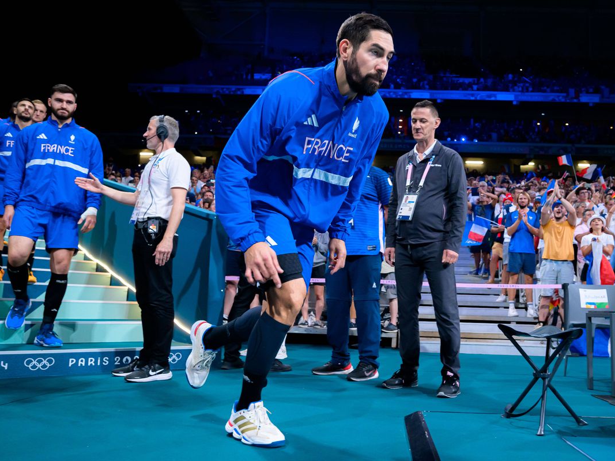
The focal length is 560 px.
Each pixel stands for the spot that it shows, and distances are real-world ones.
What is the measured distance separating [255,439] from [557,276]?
19.7 ft

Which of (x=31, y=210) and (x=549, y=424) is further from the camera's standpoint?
(x=31, y=210)

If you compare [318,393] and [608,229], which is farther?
[608,229]

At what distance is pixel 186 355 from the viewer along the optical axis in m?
4.45

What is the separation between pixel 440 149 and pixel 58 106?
118 inches

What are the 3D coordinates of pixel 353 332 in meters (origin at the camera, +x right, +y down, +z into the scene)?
(0.53, 1.20, 6.54)

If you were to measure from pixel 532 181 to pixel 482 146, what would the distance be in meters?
12.6

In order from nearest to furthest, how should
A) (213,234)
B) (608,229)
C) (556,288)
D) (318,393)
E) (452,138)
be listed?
1. (318,393)
2. (213,234)
3. (556,288)
4. (608,229)
5. (452,138)

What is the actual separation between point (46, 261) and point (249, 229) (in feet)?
16.3

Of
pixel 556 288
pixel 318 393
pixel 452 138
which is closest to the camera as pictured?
pixel 318 393

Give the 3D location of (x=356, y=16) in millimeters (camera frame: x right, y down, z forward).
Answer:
(208, -906, 2366)

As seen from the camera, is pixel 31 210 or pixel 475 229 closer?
pixel 31 210

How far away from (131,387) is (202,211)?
5.41 feet

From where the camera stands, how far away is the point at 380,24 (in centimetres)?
232

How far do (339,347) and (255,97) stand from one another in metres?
25.1

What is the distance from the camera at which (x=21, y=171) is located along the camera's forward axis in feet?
14.5

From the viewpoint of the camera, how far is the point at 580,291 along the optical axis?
5381mm

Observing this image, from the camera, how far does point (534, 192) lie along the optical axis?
42.9ft

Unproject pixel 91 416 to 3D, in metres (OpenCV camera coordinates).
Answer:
(-1.15, 0.99, 2.99)

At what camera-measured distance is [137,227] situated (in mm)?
3945

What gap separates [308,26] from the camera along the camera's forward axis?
1155 inches

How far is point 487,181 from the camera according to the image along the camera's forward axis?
2034 centimetres

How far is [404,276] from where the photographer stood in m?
4.12
